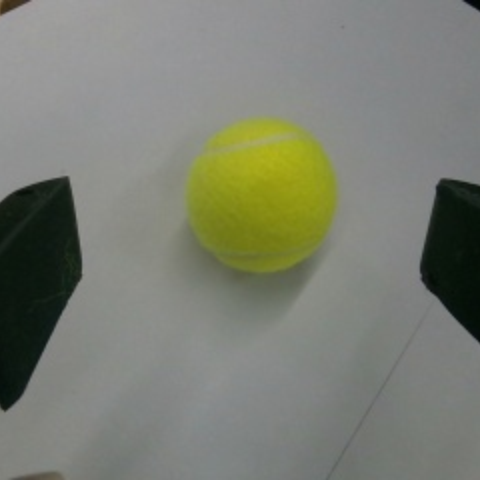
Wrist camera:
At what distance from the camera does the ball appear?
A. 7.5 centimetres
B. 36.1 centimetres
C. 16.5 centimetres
C.
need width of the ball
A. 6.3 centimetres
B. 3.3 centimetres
A.
